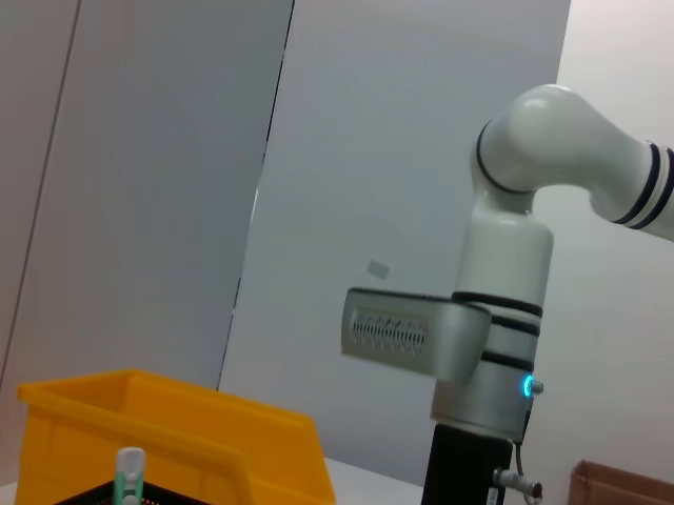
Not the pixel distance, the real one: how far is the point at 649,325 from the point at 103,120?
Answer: 92.1 in or so.
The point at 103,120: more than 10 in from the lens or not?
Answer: yes
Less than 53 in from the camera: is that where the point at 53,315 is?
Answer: yes
